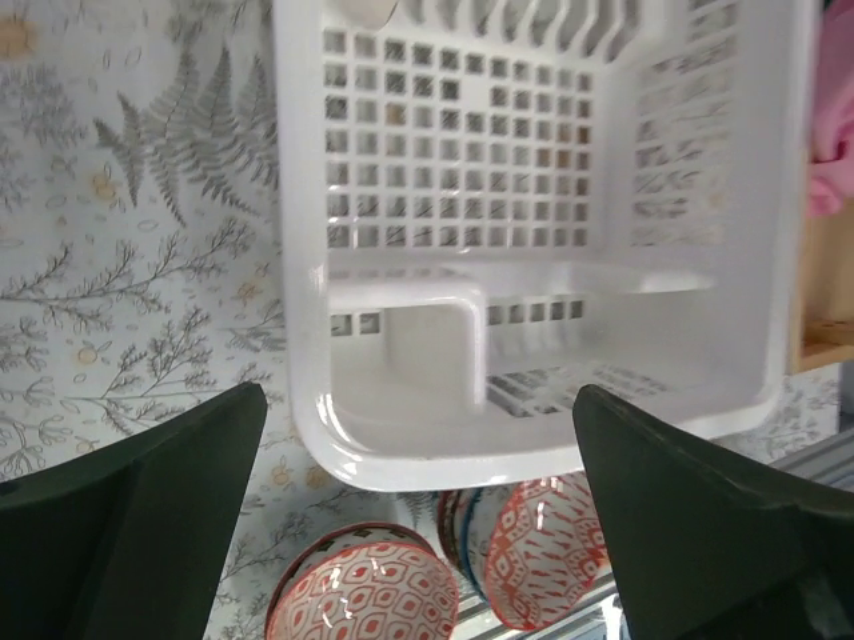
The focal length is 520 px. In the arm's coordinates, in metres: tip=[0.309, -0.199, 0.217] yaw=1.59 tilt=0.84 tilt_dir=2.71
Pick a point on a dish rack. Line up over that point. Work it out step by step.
Dish rack: pixel (543, 194)
Where the gripper would land: (280, 315)
Gap right in the image ≈ 0.200 m
Gap up in the image ≈ 0.086 m
Image right, in the arm's axes = (cos(yaw), sin(yaw)) = (cos(1.59), sin(1.59)) = (-0.019, 1.000)
Image up, in the arm's axes = (-sin(yaw), cos(yaw)) = (-1.000, -0.019)
Move = gap right × image right + gap up × image up = 0.200 × (-0.019, 1.000) + 0.086 × (-1.000, -0.019) = (-0.090, 0.198) m
New position = tip + move = (0.309, -0.199) + (-0.090, 0.198) = (0.219, -0.001) m
Length of the move = √((-0.090)² + 0.198²) = 0.217 m
Already lined up (within 0.02 m)? 0.217 ≥ 0.02, so no
